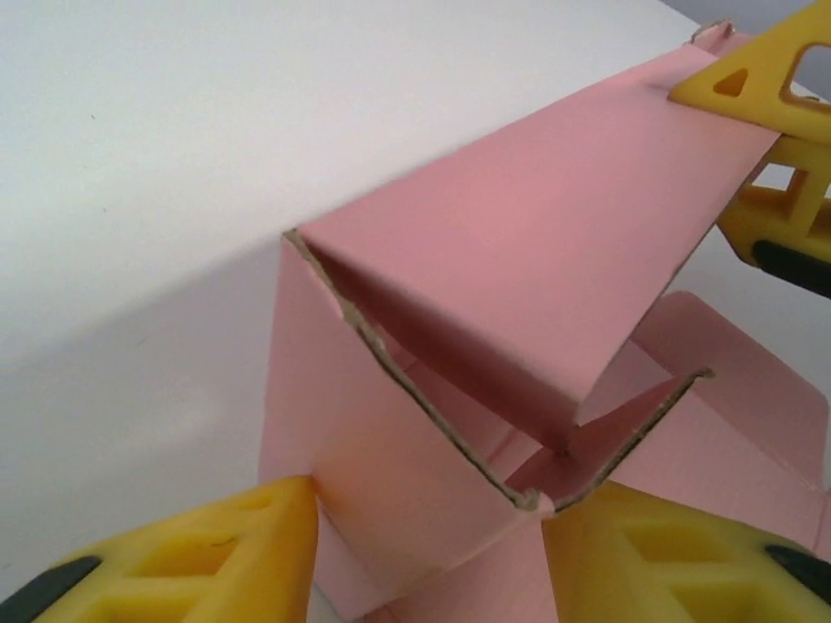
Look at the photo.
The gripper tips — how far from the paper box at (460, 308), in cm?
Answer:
around 4.6 centimeters
